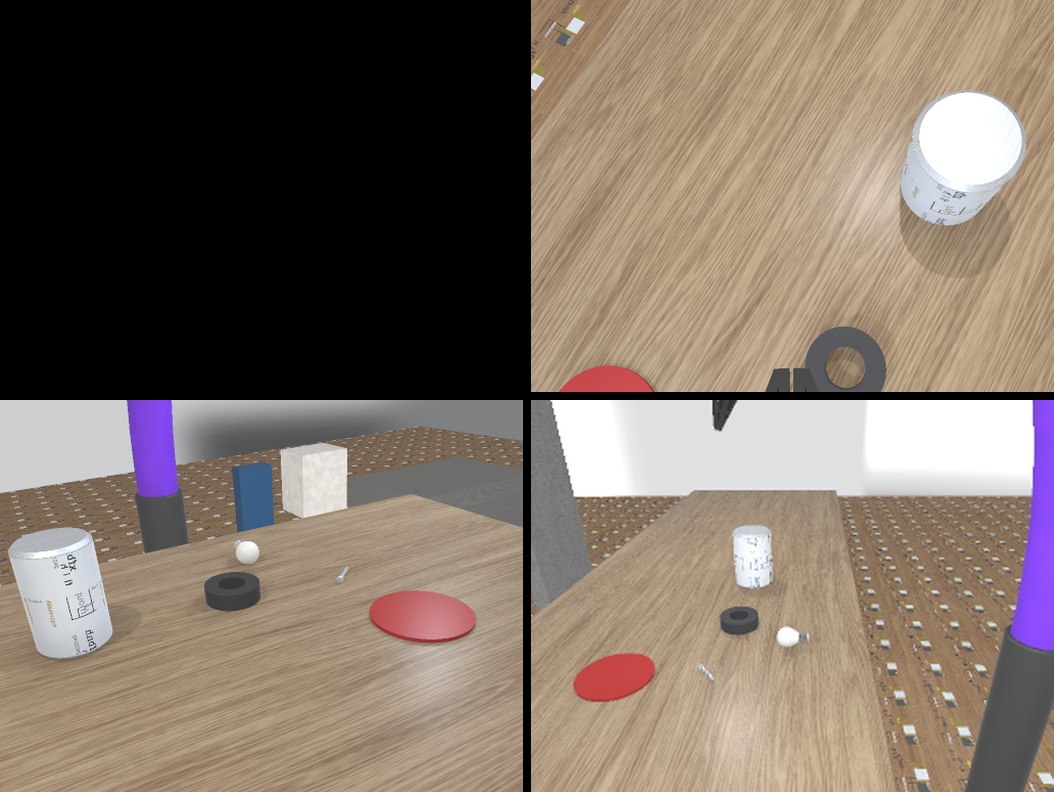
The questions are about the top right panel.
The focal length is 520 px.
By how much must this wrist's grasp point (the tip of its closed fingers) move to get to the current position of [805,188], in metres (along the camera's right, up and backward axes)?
(0.012, 0.055, -0.332)

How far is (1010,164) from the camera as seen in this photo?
33.7cm

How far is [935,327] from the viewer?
0.420 meters

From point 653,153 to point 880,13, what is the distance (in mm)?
258

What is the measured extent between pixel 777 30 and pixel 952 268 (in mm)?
280

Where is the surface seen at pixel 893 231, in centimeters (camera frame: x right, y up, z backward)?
(8.7, -3.1, -44.5)

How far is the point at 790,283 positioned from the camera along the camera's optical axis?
443mm

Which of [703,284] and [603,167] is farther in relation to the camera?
[603,167]

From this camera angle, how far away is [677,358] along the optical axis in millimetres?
437

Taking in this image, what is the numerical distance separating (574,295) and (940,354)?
1.048ft

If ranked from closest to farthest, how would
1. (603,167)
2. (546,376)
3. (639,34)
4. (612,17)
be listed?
(546,376)
(603,167)
(639,34)
(612,17)

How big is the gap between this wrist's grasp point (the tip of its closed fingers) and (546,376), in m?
0.394

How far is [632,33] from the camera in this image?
0.531 metres

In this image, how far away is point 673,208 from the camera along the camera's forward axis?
18.66 inches

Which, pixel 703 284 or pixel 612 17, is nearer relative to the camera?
pixel 703 284

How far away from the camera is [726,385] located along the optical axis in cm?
42.7

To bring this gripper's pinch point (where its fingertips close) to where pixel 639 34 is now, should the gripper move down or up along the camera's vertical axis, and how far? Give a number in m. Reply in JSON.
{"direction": "up", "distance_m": 0.214}

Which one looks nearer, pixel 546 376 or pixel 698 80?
pixel 546 376

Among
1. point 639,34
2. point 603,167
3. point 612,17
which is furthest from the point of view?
point 612,17

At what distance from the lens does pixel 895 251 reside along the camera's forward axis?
1.444ft

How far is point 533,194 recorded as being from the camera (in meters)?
0.495

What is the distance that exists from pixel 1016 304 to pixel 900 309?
92mm

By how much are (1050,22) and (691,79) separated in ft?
1.124

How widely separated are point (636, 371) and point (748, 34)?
33.0cm

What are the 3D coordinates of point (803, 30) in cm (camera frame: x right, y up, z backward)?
(1.1, 16.3, -50.8)

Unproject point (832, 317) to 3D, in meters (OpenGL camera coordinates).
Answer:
(0.034, -0.101, -0.432)
